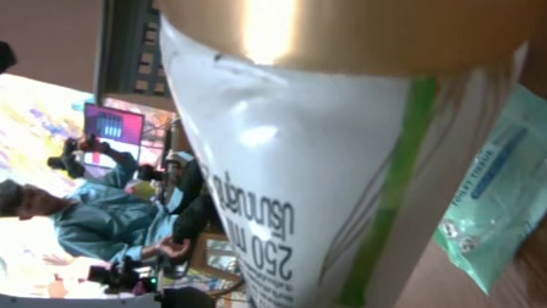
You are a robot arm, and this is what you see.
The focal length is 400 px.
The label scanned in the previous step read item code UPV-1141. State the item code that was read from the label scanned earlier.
The item code read earlier was UPV-1141.
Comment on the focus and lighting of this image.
The image is soft and blurry, with bright glare on the shiny surfaces and an overexposed background.
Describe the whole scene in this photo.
A white container with a shiny gold-coloured end, dark printed text and a green stripe fills much of the view. A pale green plastic packet lies to its right, and a dark slotted basket is at the upper left. In the background, a person in a teal top appears sideways near a lit screen and some dark equipment.
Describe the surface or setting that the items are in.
The items are at a brown surface in an indoor workspace with equipment and a screen behind.
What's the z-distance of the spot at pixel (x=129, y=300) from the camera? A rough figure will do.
about 493 mm
